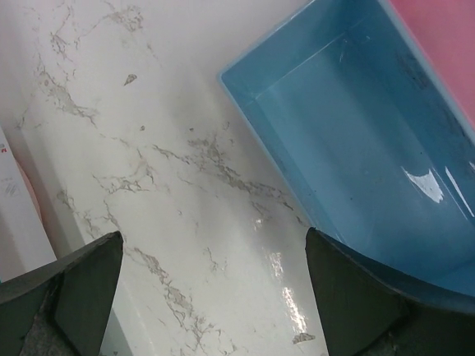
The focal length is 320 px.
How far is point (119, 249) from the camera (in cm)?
14.7
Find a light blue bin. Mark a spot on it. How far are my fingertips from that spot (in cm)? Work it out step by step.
Where the fingertips would meet: at (213, 238), depth ≈ 14.9 cm
Light blue bin: at (366, 141), depth ≈ 20.3 cm
Forward = object depth - fingertip depth = 20.3 - 14.9 = 5.4 cm
Right of the fingertips ≈ 9.6 cm
Down from the fingertips ≈ -5.4 cm
Distance = sqrt(forward^2 + right^2 + down^2) = sqrt(5.4^2 + 9.6^2 + (-5.4)^2) = 12.3 cm
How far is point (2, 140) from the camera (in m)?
0.240
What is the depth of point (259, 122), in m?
0.216
